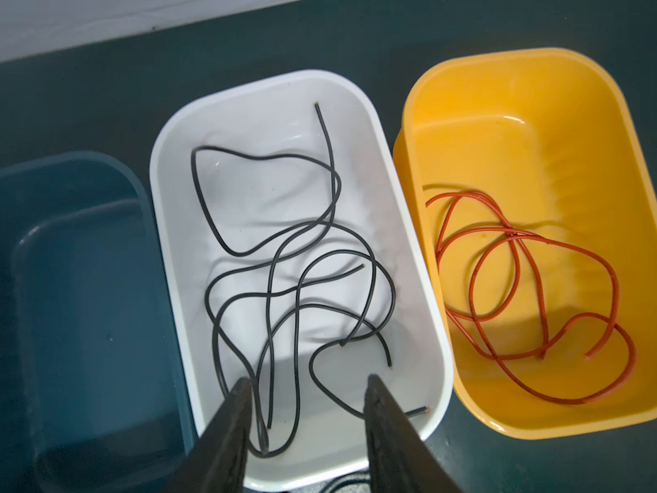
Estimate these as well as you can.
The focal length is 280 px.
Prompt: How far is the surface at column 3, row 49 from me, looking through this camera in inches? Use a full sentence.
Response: The surface at column 3, row 49 sits 9.5 inches from the camera.

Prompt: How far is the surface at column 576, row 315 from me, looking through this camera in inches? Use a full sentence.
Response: The surface at column 576, row 315 sits 9.8 inches from the camera.

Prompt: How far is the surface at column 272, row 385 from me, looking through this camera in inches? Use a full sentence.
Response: The surface at column 272, row 385 sits 9.0 inches from the camera.

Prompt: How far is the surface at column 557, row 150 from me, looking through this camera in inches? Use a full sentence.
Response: The surface at column 557, row 150 sits 10.1 inches from the camera.

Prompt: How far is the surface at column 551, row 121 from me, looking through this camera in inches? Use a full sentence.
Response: The surface at column 551, row 121 sits 10.0 inches from the camera.

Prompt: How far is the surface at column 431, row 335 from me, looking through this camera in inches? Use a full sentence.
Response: The surface at column 431, row 335 sits 7.3 inches from the camera.

